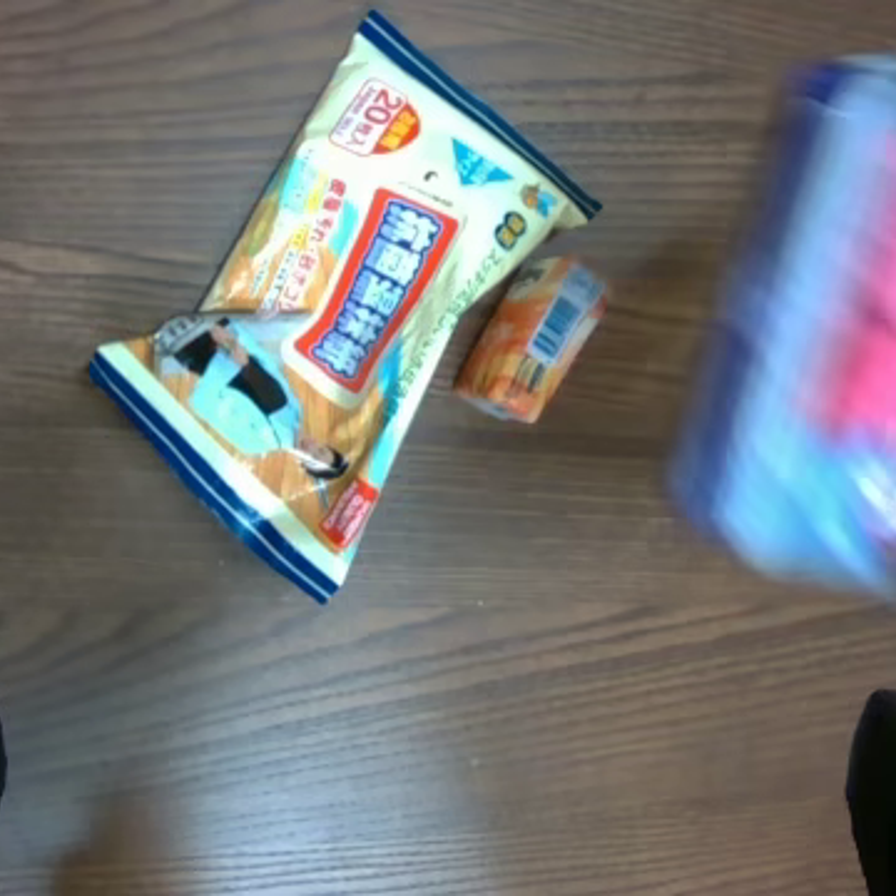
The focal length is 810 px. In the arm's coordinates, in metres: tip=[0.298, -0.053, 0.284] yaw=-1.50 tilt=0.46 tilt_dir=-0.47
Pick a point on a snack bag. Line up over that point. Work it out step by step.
Snack bag: at (416, 197)
Where the gripper would land: (257, 494)
Error right in the picture ≈ 0.067 m
Error up in the picture ≈ 0.126 m
Picture right, in the arm's axes = (cos(yaw), sin(yaw)) = (cos(-1.50), sin(-1.50)) = (0.071, -0.997)
Picture up, in the arm's axes = (-sin(yaw), cos(yaw)) = (0.997, 0.071)
Move = error right × picture right + error up × picture up = 0.067 × (0.071, -0.997) + 0.126 × (0.997, 0.071) = (0.130, -0.058) m
Target = tip + move = (0.298, -0.053) + (0.130, -0.058) = (0.428, -0.111) m
Length of the move = √(0.130² + (-0.058)²) = 0.142 m
Lined up before moving (within 0.02 m)? 0.142 ≥ 0.02, so no
